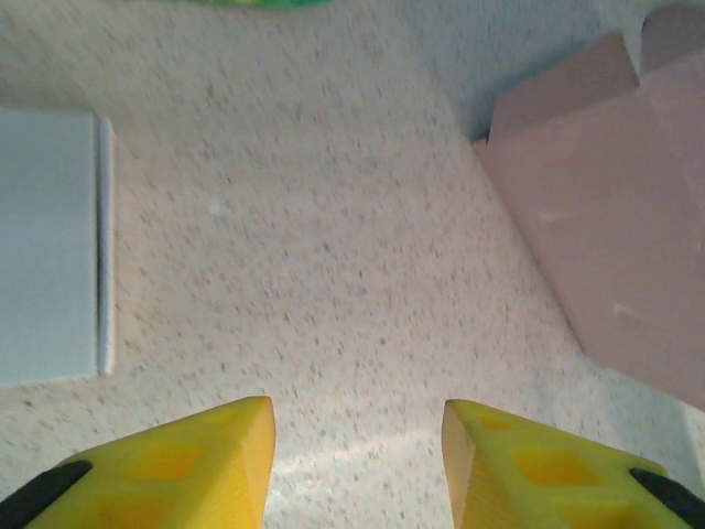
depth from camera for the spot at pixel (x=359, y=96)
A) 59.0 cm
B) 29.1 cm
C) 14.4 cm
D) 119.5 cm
B) 29.1 cm
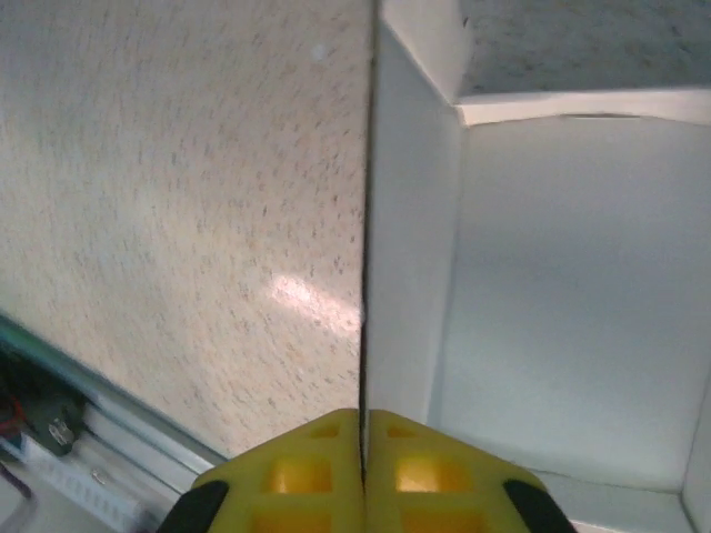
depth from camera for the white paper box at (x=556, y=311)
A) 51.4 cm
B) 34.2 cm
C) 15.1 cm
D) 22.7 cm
D) 22.7 cm
